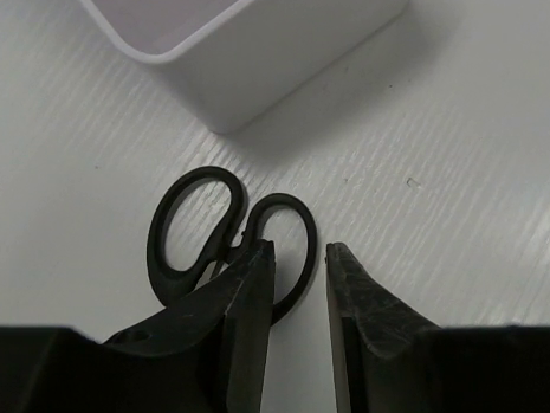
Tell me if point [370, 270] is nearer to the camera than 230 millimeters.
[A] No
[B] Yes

[B] Yes

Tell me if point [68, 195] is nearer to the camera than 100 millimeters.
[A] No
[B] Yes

[A] No

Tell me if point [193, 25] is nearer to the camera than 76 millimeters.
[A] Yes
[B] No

[B] No

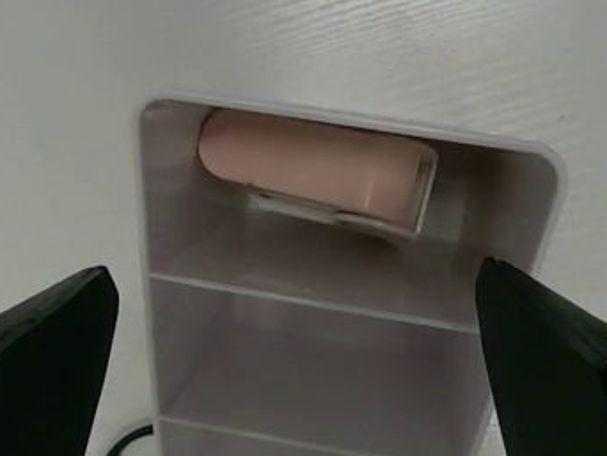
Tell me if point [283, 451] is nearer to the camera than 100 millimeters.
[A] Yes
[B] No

[B] No

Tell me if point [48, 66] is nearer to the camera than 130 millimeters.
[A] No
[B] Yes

[A] No

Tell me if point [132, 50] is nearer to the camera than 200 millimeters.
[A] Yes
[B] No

[B] No

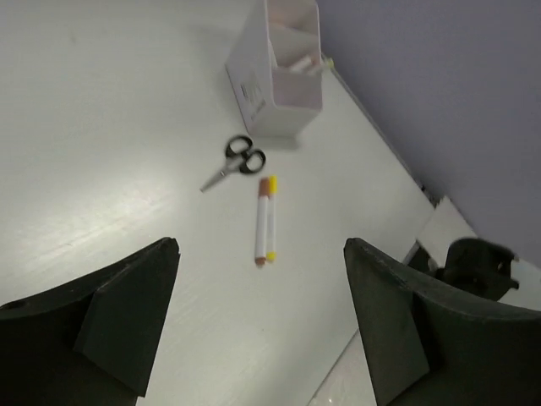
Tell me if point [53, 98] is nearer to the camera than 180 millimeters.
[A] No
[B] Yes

[A] No

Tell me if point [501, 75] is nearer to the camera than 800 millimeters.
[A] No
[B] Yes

[B] Yes

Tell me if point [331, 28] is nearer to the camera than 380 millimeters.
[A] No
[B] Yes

[A] No

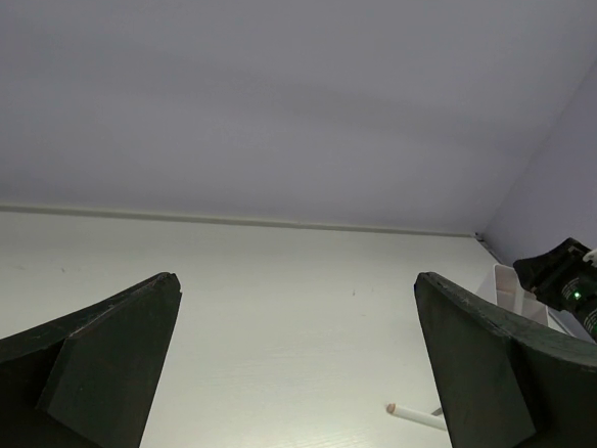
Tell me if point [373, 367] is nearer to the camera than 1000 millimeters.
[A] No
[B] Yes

[B] Yes

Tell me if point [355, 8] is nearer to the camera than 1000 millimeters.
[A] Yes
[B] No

[A] Yes

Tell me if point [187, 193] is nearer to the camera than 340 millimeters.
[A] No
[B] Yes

[A] No

